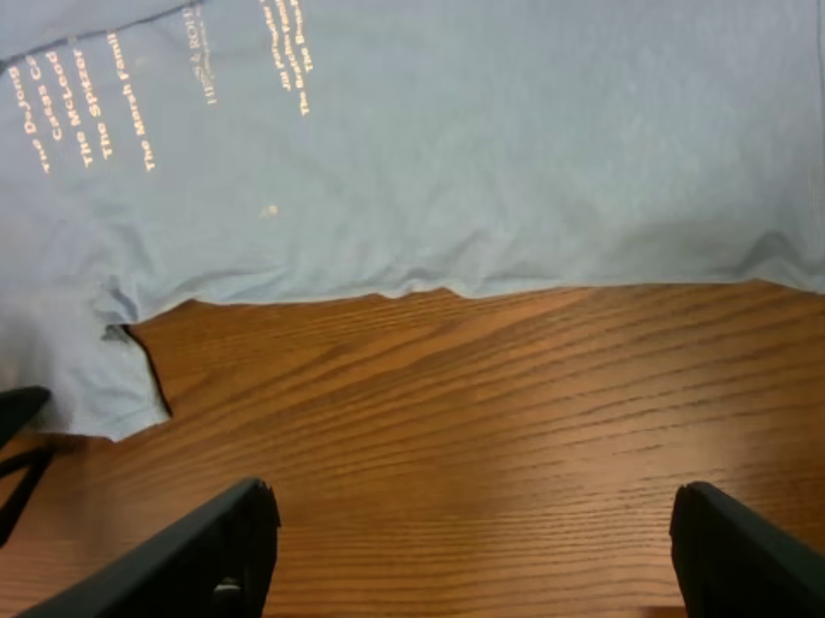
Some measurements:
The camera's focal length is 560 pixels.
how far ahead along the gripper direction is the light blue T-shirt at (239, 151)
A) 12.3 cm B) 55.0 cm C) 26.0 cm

C)

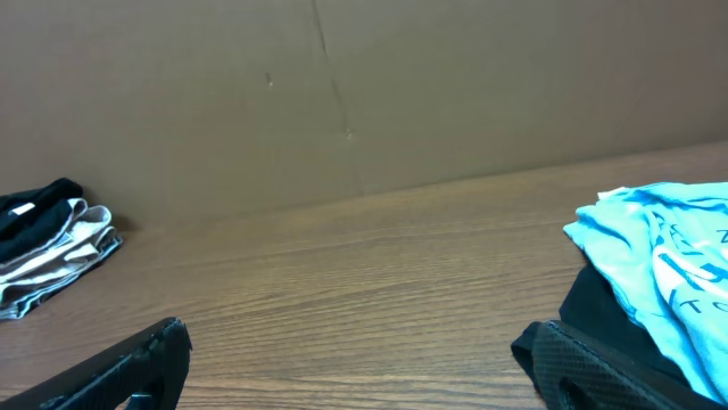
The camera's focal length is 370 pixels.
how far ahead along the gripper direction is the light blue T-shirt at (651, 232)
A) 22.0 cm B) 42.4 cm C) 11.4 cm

A)

